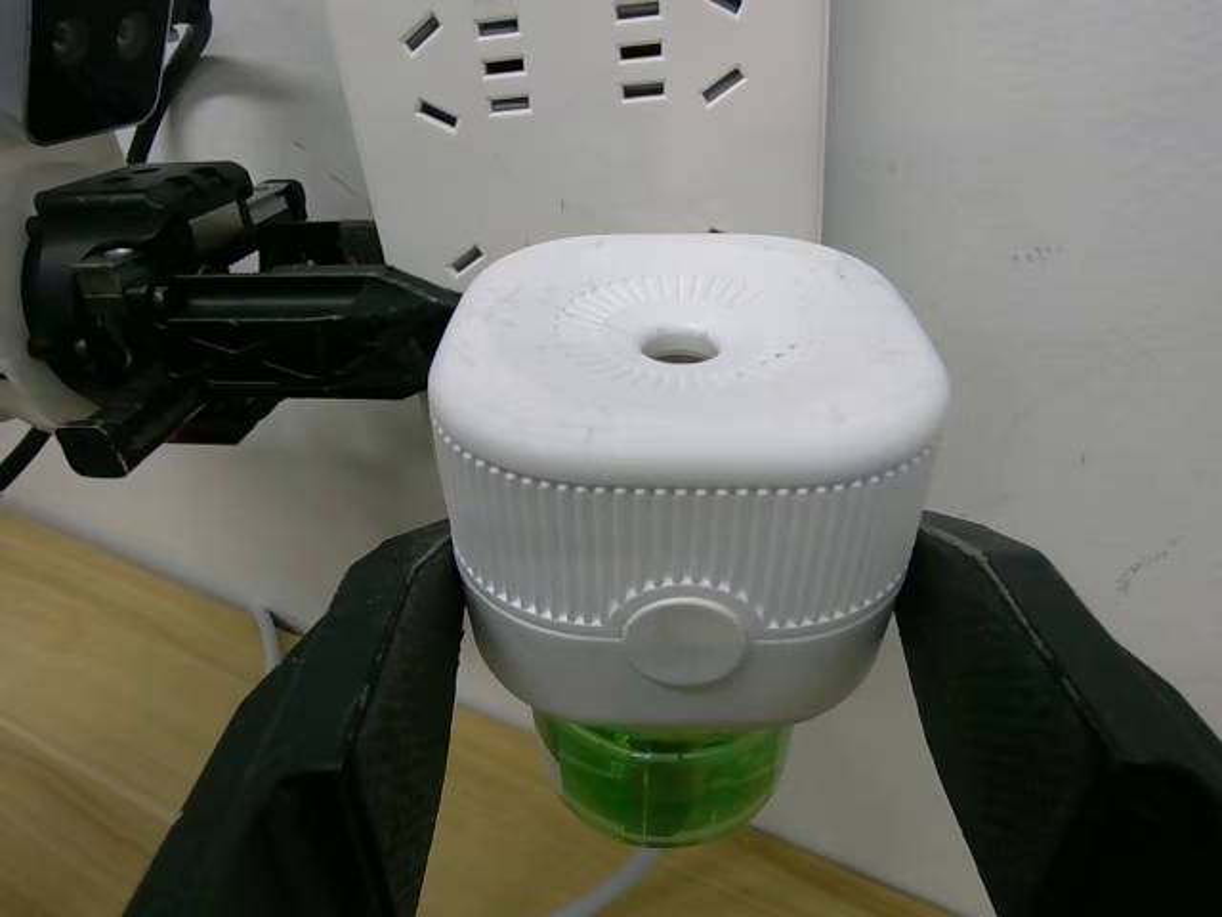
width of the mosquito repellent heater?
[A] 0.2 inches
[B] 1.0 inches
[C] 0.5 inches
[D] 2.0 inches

D

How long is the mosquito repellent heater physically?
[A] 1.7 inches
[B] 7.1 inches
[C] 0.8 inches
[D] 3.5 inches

D

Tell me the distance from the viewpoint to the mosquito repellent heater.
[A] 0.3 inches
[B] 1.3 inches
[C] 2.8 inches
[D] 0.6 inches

C

